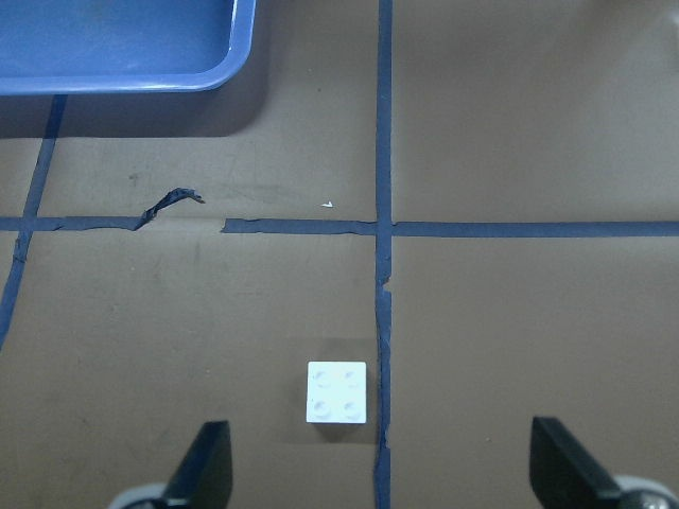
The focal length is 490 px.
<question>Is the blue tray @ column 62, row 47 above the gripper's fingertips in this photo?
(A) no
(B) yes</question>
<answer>(B) yes</answer>
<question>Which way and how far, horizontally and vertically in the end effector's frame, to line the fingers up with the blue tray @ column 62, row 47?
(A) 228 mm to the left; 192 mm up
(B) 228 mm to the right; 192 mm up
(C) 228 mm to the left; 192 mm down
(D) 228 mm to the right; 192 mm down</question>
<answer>(A) 228 mm to the left; 192 mm up</answer>
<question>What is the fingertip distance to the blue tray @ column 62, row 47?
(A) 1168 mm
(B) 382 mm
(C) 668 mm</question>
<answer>(B) 382 mm</answer>
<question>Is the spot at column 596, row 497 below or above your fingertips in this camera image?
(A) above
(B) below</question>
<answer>(B) below</answer>
